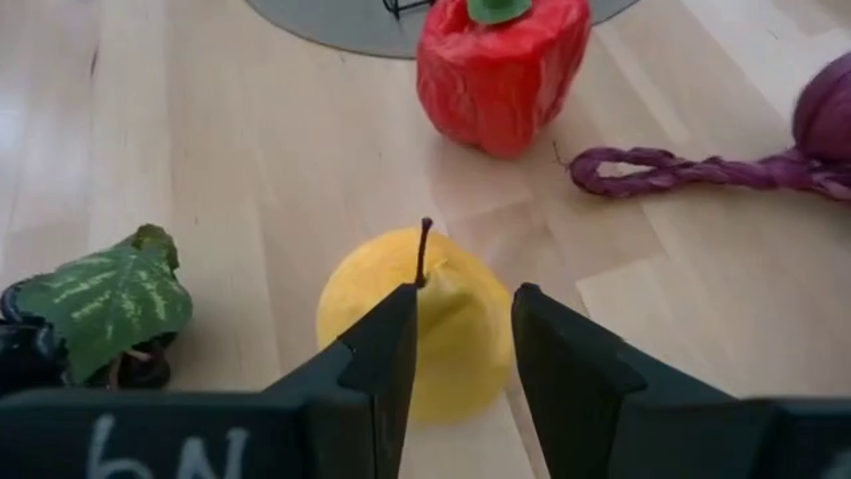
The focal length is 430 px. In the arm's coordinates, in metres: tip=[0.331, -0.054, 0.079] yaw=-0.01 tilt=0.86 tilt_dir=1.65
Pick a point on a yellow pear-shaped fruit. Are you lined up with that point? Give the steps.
Yellow pear-shaped fruit: pixel (466, 353)
Spot straight below the gripper: (467, 324)
Gap right in the picture: about -0.001 m
Gap up in the picture: about -0.005 m
Picture right, in the arm's axes = (cos(yaw), sin(yaw)) = (cos(-0.01), sin(-0.01)) = (1.000, -0.010)
Picture up, in the arm's axes = (-sin(yaw), cos(yaw)) = (0.010, 1.000)
Move = gap right * picture right + gap up * picture up = -0.001 * (1.000, -0.010) + (-0.005) * (0.010, 1.000) = (-0.001, -0.005) m
Target = tip + move = (0.331, -0.054) + (-0.001, -0.005) = (0.330, -0.059) m
Distance to move = sqrt((-0.001)^2 + (-0.005)^2) = 0.005 m
Lined up (within 0.02 m)? 0.005 < 0.02, so yes
